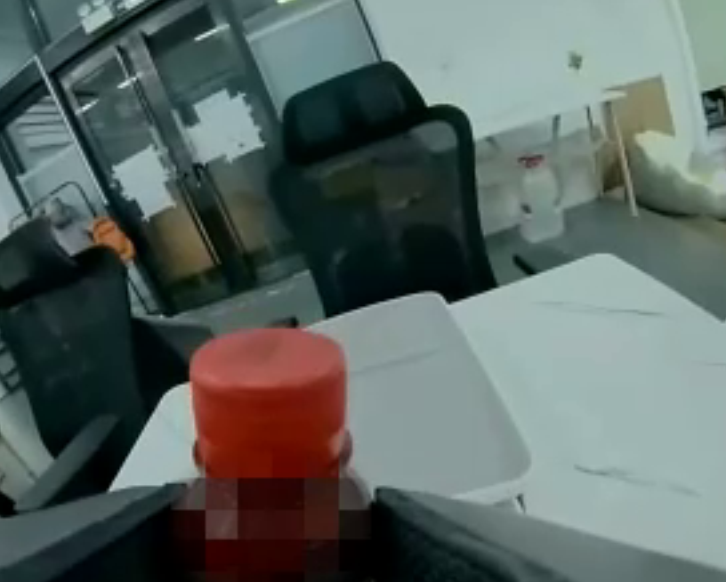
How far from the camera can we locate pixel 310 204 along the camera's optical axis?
98.3 cm

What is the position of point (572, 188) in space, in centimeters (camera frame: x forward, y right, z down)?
(274.3, 149.0, -71.4)

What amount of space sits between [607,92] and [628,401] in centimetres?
272.2

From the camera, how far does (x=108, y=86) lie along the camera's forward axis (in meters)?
2.661

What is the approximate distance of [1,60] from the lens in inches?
97.24

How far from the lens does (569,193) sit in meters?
2.758

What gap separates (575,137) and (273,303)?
2.475 meters

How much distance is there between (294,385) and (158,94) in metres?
3.465

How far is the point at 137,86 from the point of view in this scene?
105.77 inches

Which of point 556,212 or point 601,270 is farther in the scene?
point 556,212

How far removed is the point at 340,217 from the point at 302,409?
94.5 centimetres

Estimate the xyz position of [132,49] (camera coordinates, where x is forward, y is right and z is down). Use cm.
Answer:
(257.0, -174.4, -194.3)

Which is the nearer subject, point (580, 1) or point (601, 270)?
point (601, 270)

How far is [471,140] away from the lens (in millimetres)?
944

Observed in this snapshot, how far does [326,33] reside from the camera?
2.685m

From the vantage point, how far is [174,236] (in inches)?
124.52

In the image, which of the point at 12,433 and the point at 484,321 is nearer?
the point at 484,321

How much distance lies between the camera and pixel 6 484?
1756mm

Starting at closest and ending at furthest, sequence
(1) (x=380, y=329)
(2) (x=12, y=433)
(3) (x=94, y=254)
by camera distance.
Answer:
(1) (x=380, y=329), (3) (x=94, y=254), (2) (x=12, y=433)

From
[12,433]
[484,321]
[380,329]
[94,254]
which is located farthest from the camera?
[12,433]

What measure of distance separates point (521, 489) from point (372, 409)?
120 millimetres

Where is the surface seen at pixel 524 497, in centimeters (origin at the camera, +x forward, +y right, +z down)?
(20.6, 9.1, 11.2)

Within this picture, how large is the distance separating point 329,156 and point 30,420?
3.276 m
